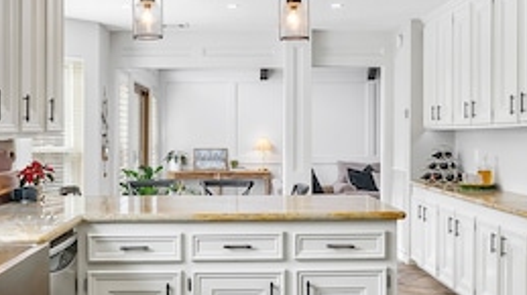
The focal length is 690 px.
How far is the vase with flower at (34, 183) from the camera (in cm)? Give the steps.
Edges: (16, 180), (55, 180)
Physical span ≈ 22.8 cm
Apparent span = 55 − 16 = 39 px
Depth = focal length × physical span / apparent span = 690 × 22.8 / 39 = 403.4 cm
